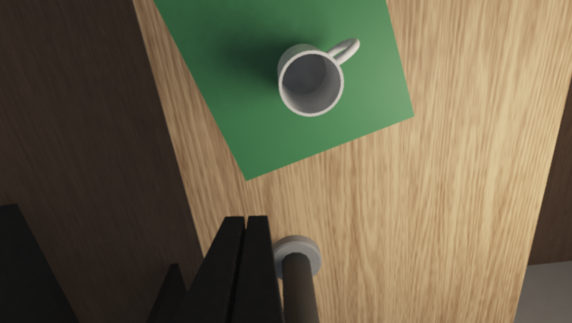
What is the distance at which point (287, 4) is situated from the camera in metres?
0.415

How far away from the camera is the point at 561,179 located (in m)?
1.357

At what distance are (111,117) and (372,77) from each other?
1.051m

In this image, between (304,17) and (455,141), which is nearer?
(304,17)

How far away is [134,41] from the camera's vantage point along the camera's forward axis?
108.3 cm

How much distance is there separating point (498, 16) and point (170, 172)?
1.145 m

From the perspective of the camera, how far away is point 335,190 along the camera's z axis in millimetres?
525

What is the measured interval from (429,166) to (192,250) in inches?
46.60

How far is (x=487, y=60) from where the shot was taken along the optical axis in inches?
17.87

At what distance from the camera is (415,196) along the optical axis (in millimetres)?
535

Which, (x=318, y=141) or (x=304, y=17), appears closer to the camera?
(x=304, y=17)

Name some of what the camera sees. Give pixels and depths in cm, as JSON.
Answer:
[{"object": "mug", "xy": [313, 76], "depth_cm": 44.8}]

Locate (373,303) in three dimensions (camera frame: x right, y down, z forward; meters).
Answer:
(0.169, 0.275, 0.626)

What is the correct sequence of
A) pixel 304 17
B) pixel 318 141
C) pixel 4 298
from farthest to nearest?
1. pixel 4 298
2. pixel 318 141
3. pixel 304 17

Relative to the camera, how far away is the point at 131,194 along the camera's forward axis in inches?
51.47

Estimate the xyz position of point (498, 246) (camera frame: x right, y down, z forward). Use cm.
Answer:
(37.7, 15.1, 58.2)

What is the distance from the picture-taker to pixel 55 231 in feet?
4.471

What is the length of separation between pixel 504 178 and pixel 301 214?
1.081 feet
